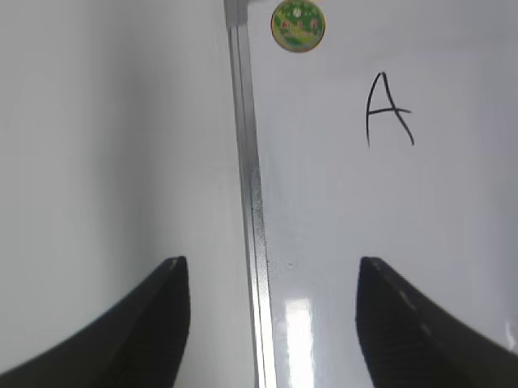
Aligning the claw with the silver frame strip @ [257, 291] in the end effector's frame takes 1 cm to the left and 16 cm down.
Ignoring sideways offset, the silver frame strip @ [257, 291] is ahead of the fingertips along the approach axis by 22 cm.
